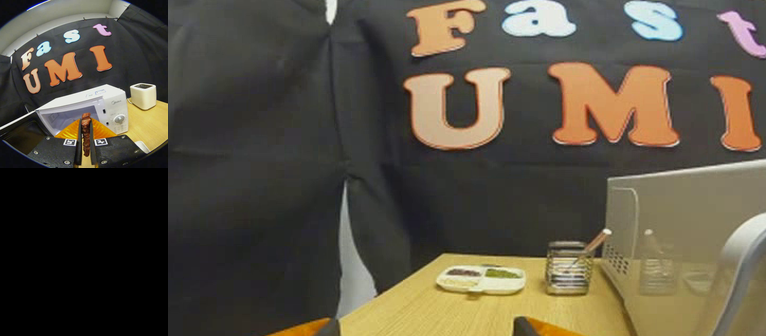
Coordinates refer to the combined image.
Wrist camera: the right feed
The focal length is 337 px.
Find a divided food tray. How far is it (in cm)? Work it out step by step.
Position in the image: (481, 279)
Edge pixels: (437, 277), (525, 281)
Size in the image = sqrt((525 - 437)^2 + (281 - 277)^2) = 88 px
True size: about 16.7 cm
Distance from the camera = focal length * true size / size in the image = 337 * 16.7 / 88 = 64.0 cm
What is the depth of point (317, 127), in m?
1.047
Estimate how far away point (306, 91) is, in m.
1.008
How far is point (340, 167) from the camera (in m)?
1.152
